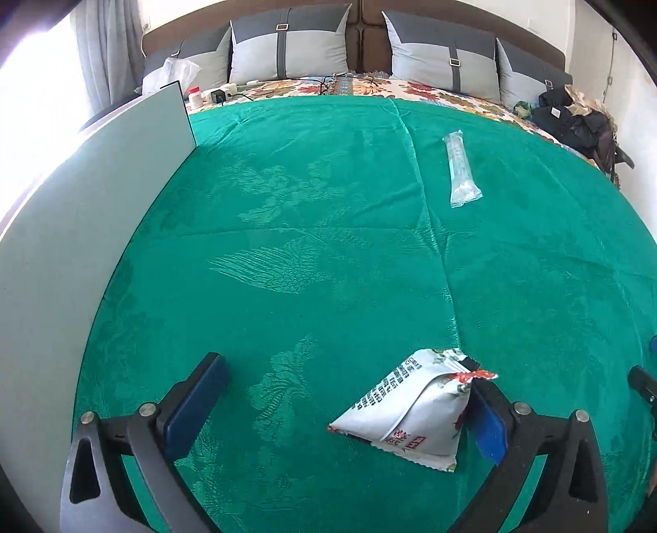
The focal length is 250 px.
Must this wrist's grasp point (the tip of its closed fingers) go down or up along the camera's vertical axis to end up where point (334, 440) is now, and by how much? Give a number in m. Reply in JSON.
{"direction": "down", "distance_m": 0.033}

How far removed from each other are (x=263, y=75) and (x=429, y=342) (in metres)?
1.234

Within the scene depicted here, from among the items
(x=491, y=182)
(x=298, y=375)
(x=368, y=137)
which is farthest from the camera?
(x=368, y=137)

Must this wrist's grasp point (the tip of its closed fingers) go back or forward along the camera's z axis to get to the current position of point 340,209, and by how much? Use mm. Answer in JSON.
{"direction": "forward", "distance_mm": 44}

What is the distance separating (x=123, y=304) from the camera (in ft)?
0.429

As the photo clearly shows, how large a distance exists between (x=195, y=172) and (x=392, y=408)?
0.891 feet

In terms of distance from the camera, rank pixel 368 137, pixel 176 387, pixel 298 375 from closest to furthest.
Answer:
pixel 176 387
pixel 298 375
pixel 368 137

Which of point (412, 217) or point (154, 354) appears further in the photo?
point (412, 217)

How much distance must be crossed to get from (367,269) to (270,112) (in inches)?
13.21

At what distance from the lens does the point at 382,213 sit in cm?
17.2

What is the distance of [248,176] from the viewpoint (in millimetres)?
206

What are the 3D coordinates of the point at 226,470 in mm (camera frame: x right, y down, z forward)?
(-47, 84, 82)

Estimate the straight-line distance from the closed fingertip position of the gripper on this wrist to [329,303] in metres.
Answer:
0.024

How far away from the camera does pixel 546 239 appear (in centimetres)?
16.2

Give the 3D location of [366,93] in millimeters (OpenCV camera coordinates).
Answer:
(108, -599, 635)

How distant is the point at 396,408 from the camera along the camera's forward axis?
0.084 m

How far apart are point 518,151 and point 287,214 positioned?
14.39 inches

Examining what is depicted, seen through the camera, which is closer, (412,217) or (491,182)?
(412,217)

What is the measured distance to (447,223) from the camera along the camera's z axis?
6.58 inches

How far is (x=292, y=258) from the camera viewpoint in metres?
0.149

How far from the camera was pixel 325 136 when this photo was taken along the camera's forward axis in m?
0.253

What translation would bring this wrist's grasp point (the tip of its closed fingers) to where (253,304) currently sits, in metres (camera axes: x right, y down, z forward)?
(-0.042, -0.023, 0.001)

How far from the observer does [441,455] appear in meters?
0.081

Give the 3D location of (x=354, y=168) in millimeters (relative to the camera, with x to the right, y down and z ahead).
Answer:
(20, -101, 208)

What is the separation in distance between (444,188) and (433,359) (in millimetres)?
162

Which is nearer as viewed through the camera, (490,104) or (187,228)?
(187,228)

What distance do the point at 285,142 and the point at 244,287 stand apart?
0.624ft
